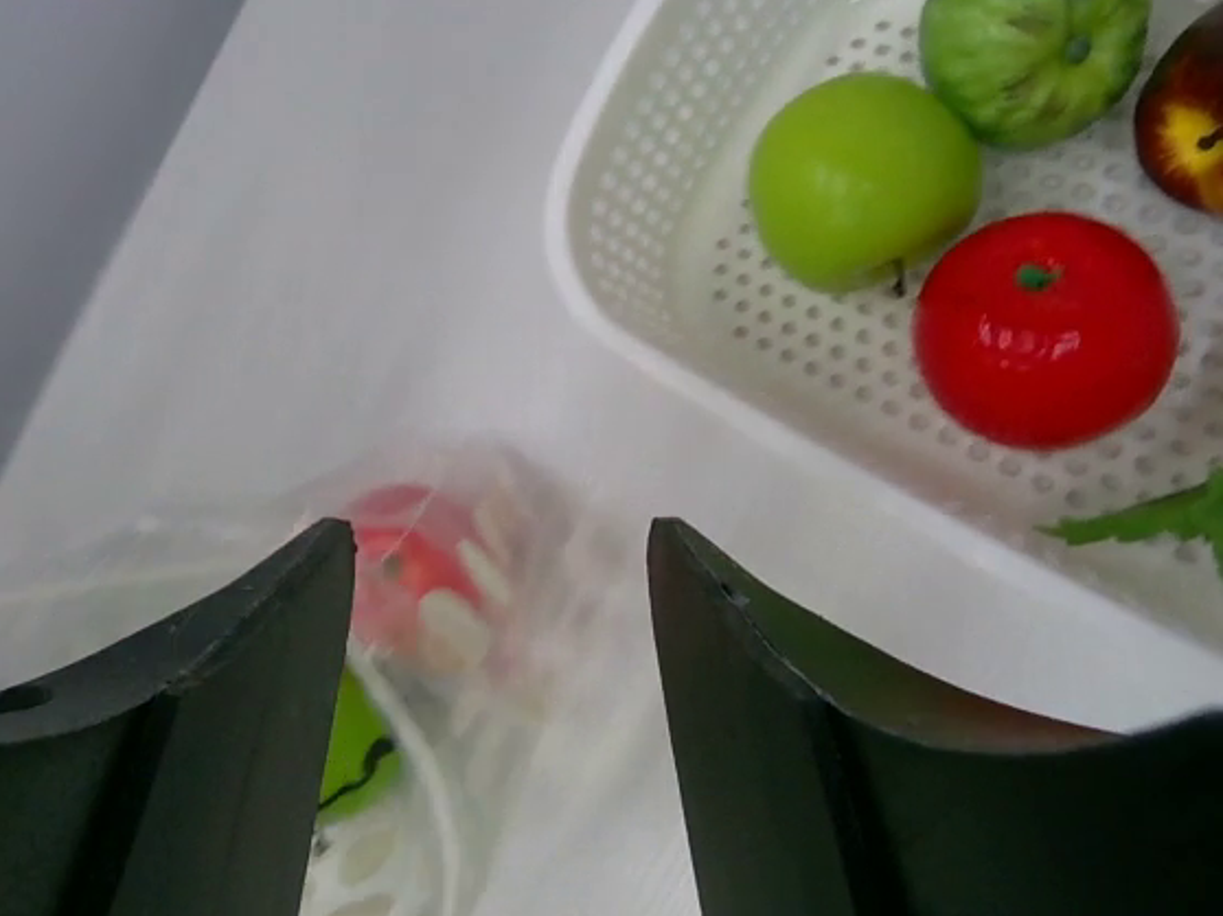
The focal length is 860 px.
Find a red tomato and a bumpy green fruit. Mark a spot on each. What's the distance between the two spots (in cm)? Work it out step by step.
Red tomato: pixel (1042, 327), depth ≈ 26.3 cm
Bumpy green fruit: pixel (1033, 29), depth ≈ 28.6 cm
Gap across the image ≈ 10.4 cm
Depth gap = 28.6 − 26.3 = 2.3 cm
Total distance = √(gap across the image² + depth gap²) = √(10.4² + 2.3²) = 10.7 cm
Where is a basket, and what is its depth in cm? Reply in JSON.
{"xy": [698, 301], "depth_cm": 39.2}
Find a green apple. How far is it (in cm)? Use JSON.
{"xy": [864, 176], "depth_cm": 30.1}
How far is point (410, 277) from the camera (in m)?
0.48
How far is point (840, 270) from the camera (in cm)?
31.5
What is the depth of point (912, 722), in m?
0.07
